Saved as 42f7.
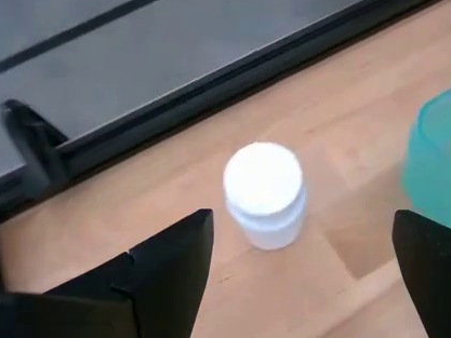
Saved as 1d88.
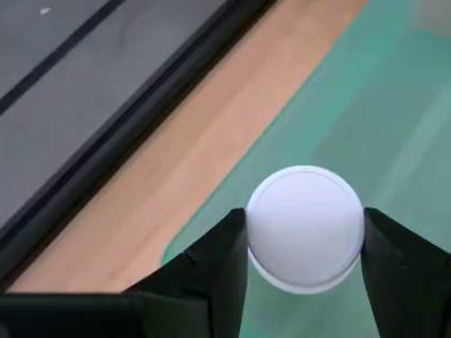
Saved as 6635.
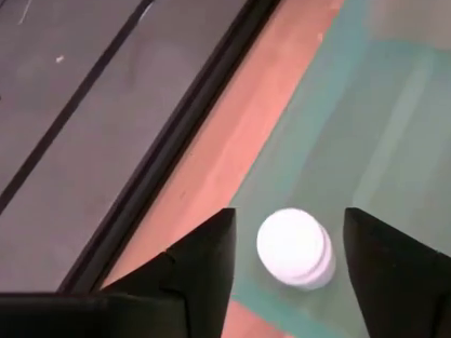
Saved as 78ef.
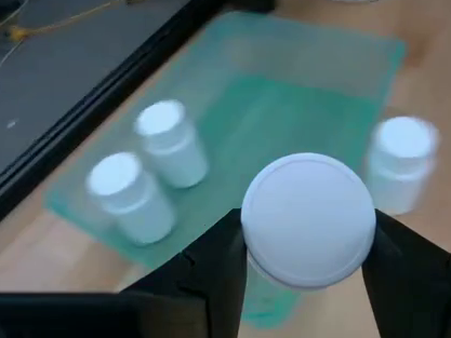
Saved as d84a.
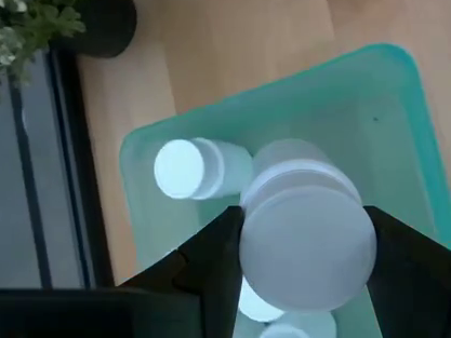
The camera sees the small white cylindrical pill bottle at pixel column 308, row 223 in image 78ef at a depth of 3.6 in.
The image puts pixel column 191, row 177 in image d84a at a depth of 8.2 in.
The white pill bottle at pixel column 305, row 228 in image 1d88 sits 3.8 in from the camera.
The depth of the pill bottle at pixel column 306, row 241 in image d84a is 3.4 in.
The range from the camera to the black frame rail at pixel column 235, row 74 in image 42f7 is 10.2 in.
